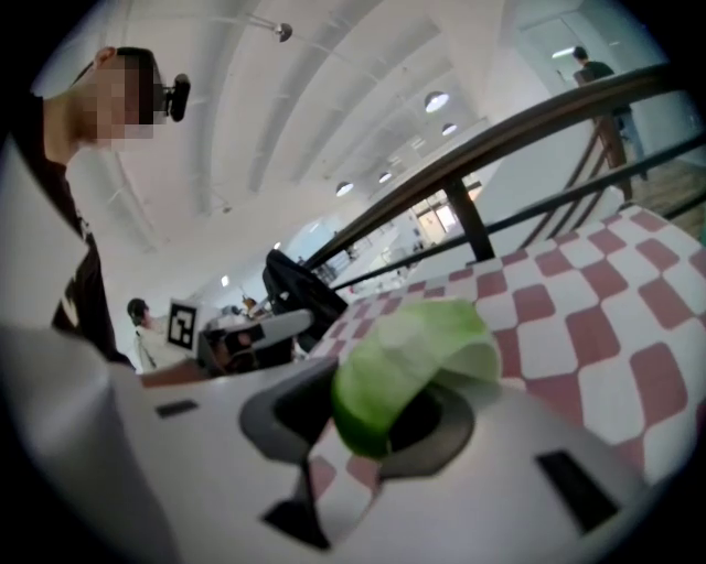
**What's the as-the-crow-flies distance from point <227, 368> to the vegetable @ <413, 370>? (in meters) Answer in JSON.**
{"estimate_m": 0.222}

